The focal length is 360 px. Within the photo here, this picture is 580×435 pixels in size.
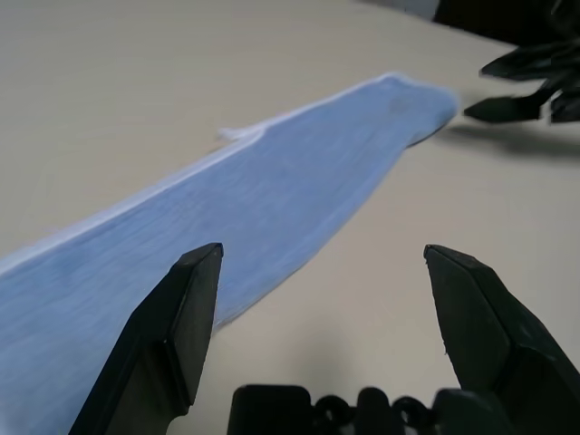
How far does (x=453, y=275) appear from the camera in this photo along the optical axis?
0.318 feet

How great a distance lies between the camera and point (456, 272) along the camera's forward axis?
9.6 cm

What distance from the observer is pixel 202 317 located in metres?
0.098

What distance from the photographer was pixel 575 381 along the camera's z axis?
0.202 feet

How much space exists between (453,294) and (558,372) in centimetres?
3.5

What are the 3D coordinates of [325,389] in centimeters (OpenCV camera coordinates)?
(1.8, 8.7, 18.3)

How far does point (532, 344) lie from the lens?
68 millimetres

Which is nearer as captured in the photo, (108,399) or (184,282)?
(108,399)

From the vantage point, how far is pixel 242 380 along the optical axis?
18.2 cm

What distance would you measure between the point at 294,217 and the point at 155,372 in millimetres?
184

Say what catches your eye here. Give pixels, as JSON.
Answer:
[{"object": "towel", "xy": [227, 227]}]

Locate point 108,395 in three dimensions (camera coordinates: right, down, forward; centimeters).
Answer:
(-3.2, 3.1, 6.2)

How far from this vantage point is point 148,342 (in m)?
0.073

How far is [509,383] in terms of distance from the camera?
0.237ft
